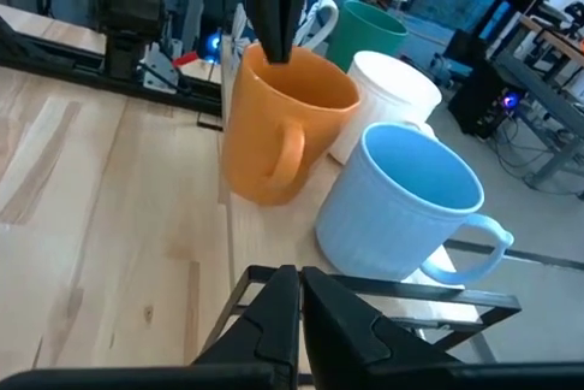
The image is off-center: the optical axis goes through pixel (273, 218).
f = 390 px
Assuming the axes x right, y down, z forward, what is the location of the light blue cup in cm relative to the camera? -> (6.2, 0.3, 24.1)
